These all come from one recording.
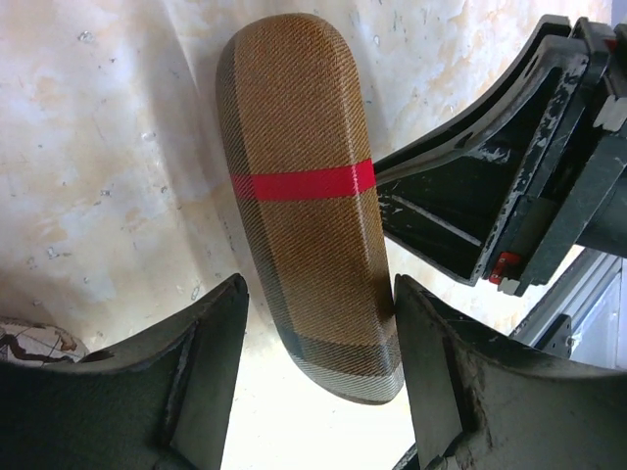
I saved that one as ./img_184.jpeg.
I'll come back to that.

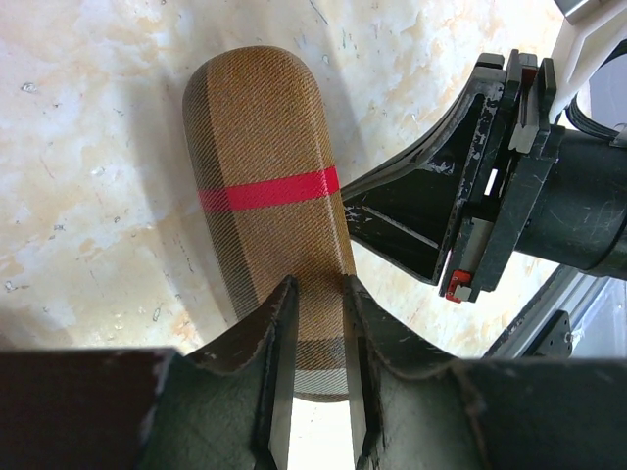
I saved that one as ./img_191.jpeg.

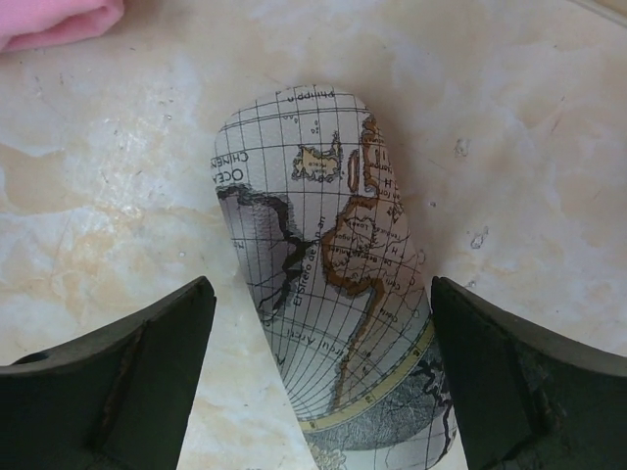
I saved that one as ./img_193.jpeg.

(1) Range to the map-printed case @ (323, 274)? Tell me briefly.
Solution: 125 millimeters or so.
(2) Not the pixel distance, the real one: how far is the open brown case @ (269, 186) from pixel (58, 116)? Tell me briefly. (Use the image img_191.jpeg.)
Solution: 91 millimeters or so.
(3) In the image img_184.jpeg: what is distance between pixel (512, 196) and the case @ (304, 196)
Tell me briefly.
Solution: They're about 77 millimeters apart.
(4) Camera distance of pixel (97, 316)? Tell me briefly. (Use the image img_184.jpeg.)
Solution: That's 152 millimeters.
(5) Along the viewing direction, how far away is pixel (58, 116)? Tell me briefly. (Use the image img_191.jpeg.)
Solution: Its depth is about 152 millimeters.
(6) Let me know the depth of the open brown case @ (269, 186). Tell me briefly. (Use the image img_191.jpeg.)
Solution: The camera is 150 millimeters from the open brown case @ (269, 186).
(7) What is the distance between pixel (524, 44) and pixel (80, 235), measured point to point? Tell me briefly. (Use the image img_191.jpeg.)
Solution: Roughly 393 millimeters in a straight line.
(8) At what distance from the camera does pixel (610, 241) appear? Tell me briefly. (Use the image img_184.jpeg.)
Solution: Roughly 142 millimeters from the viewpoint.
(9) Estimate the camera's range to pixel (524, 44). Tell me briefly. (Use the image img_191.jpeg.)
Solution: 353 millimeters.
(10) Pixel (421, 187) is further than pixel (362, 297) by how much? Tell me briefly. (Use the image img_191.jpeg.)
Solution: 55 millimeters behind.
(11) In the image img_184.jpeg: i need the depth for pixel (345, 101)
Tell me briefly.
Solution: Looks like 111 millimeters.
